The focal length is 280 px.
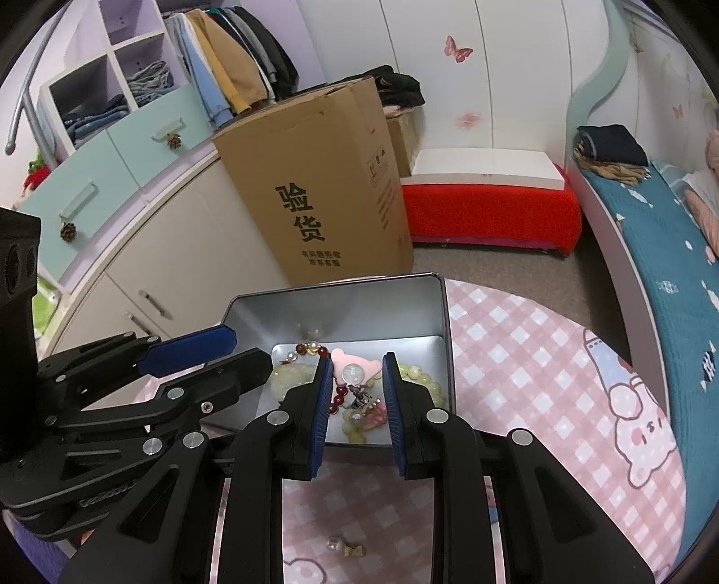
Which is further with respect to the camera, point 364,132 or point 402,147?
point 402,147

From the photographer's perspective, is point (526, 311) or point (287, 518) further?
point (526, 311)

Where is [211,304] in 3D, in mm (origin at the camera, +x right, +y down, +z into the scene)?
(-461, 19, 816)

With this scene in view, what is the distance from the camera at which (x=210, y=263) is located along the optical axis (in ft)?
2.598

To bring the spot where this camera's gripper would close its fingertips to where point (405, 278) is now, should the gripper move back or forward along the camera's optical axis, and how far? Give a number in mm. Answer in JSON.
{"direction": "forward", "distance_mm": 25}

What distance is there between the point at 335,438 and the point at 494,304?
0.157 m

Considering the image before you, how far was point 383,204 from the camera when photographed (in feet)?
2.687

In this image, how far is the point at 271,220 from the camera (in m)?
0.896

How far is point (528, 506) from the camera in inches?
1.58

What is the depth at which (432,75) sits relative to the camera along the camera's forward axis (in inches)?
35.15

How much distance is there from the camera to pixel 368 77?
26.15 inches

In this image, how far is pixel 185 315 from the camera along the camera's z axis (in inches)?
28.41

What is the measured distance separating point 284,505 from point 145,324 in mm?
689

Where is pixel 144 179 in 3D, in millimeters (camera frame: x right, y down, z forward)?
(-632, -358, 600)

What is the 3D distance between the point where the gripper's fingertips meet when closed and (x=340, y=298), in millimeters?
59

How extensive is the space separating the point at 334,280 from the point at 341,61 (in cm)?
103.2

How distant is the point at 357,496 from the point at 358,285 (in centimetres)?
13.2

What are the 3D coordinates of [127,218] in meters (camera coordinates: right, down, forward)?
(-0.666, -0.236, 0.586)

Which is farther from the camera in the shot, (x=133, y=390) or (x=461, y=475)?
(x=133, y=390)

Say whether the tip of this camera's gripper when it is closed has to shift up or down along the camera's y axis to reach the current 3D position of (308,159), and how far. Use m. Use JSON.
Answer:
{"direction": "up", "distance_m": 0.402}

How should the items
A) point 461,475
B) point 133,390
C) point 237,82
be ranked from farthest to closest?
point 237,82
point 133,390
point 461,475

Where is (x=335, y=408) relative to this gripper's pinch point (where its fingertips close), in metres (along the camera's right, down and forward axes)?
(-0.014, 0.039, 0.053)

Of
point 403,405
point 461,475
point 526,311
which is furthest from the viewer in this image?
point 526,311

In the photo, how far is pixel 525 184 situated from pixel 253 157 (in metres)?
0.976

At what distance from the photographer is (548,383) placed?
14.8 cm

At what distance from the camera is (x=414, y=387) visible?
9.5 centimetres

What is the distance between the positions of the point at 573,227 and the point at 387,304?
1169 mm
